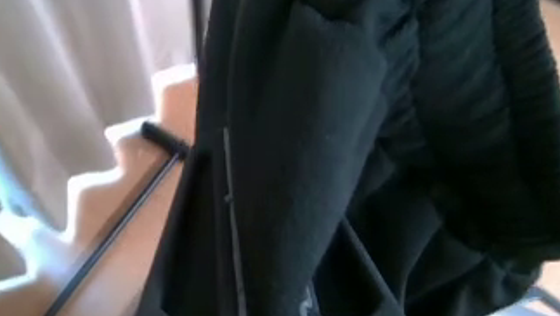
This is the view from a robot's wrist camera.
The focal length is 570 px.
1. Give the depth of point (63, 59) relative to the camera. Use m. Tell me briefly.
About 0.93 meters.
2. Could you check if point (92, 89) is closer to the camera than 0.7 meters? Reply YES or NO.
NO.
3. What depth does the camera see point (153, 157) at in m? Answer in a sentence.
The camera is 1.41 meters from point (153, 157).
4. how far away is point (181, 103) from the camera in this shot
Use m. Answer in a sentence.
It's 1.50 meters away.
